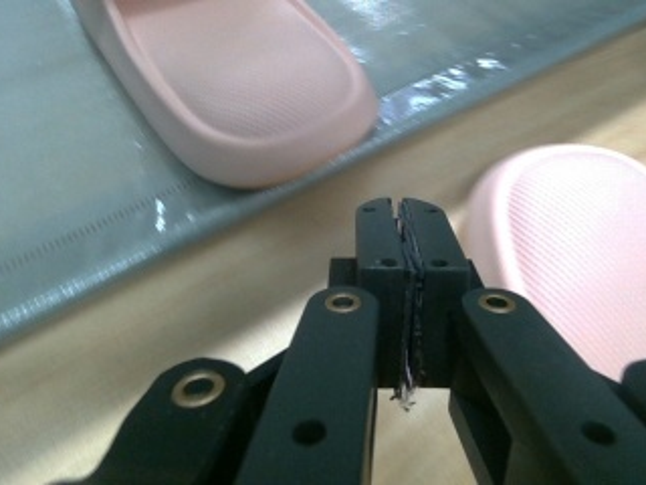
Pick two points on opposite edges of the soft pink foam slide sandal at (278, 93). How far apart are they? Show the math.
True size ≈ 10.1 cm
Endpoints: (130, 93), (374, 93)
Size in pixels = 374 - 130 = 244 px
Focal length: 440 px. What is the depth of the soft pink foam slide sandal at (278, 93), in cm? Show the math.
Distance from the camera = focal length × true size / size in pixels = 440 × 10.1 / 244 = 18.2 cm
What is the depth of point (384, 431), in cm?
14.2
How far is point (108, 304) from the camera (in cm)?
16.0
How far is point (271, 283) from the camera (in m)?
0.167
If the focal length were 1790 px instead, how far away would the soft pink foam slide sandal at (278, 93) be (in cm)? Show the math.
Distance from the camera = focal length × true size / size in pixels = 1790 × 10.1 / 244 = 74.1 cm
